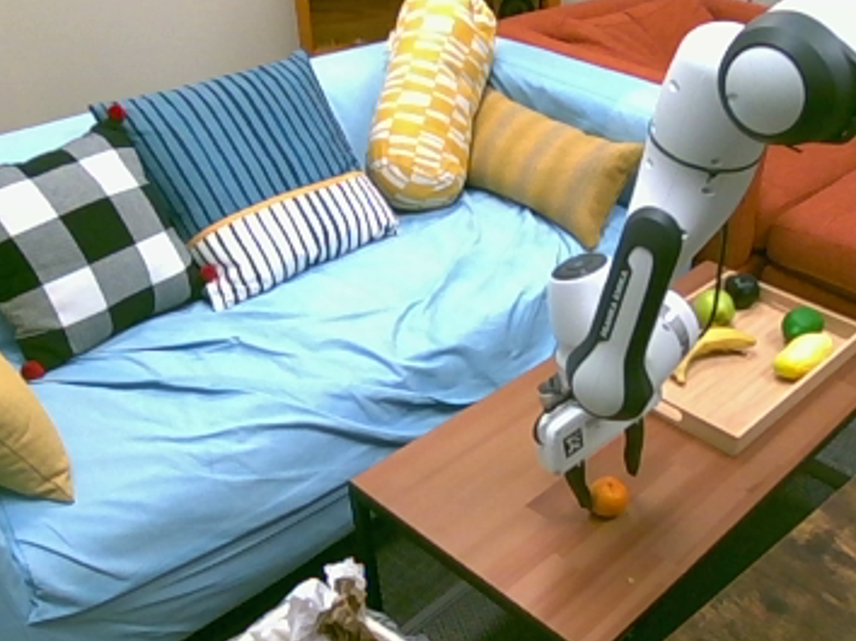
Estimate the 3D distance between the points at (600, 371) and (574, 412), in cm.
17.0
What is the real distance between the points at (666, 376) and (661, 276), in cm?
14.2
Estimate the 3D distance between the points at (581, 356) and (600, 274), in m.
0.112
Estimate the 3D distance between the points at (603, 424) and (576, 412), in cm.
5.5
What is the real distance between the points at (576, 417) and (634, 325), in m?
0.230
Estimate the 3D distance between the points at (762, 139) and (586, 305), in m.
0.291
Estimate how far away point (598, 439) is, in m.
1.214
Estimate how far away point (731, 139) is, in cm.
87.2
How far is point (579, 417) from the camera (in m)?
1.175
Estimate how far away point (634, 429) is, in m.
1.270
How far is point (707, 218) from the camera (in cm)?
92.0
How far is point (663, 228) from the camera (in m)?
0.914
